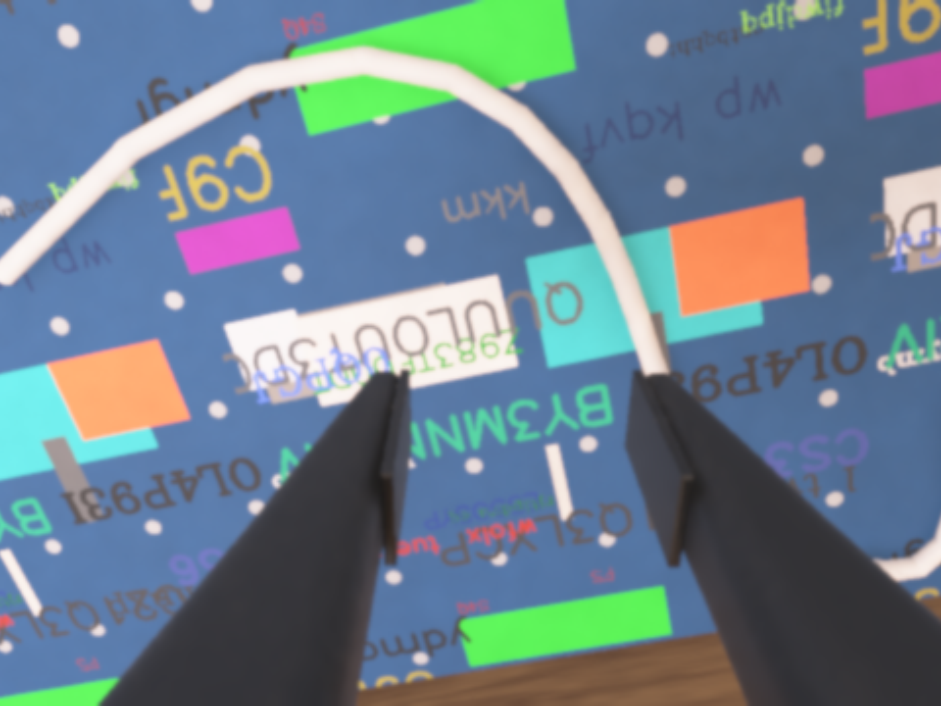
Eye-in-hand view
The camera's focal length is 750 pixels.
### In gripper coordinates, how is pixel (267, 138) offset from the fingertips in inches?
Left: 2.2 inches, up: 1.6 inches, forward: 2.2 inches

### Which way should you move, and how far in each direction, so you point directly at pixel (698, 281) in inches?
Right: 1.8 inches, up: 0.3 inches

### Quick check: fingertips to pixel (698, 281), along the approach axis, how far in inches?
About 2.1 inches

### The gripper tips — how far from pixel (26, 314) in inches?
About 5.3 inches

